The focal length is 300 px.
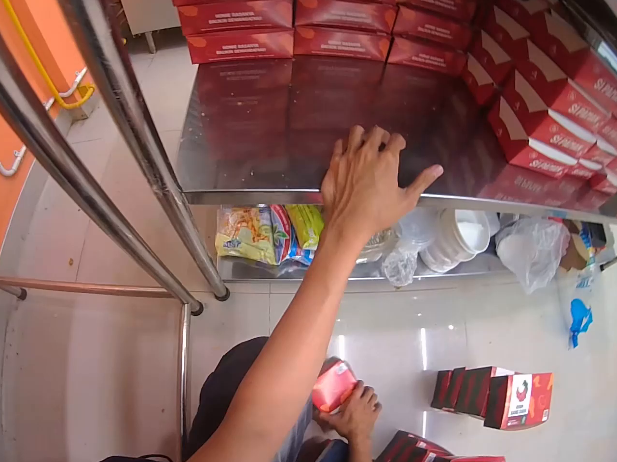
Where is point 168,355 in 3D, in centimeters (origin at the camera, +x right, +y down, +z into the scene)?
(-35.5, 32.9, 66.4)

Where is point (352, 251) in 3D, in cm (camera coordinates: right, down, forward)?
(4.5, 2.1, 30.0)

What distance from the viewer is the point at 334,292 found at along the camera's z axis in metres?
0.291

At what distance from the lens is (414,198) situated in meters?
0.315

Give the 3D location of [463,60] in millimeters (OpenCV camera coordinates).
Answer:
(336, -343, 479)

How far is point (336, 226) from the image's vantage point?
0.307 m

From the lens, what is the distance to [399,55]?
1.544ft

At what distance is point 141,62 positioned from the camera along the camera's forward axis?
1.158 meters

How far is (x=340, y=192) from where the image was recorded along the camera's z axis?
1.047ft

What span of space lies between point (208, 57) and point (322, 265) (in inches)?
15.25

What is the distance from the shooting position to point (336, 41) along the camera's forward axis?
1.451 feet

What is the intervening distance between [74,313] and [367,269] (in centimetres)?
82.4

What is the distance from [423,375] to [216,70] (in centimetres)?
91.2

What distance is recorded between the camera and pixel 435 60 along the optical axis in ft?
1.568

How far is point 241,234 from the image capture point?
0.629 meters
